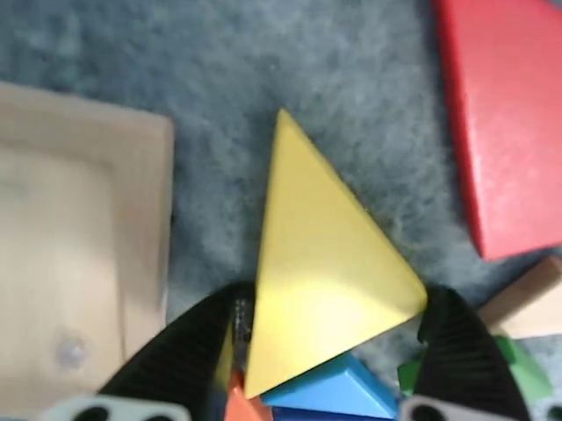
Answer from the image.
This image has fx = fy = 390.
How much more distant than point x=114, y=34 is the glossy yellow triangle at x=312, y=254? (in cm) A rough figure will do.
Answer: 2 cm
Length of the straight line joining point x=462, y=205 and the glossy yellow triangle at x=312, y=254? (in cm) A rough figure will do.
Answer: 4 cm
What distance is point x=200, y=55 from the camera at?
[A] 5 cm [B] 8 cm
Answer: [B] 8 cm
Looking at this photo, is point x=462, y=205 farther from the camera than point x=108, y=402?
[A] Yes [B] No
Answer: [A] Yes
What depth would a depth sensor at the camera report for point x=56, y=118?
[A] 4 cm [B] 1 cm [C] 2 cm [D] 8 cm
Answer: [D] 8 cm
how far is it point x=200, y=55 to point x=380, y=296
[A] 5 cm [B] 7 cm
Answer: [B] 7 cm
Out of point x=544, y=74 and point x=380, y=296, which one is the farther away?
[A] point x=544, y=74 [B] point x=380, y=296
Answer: [B] point x=380, y=296
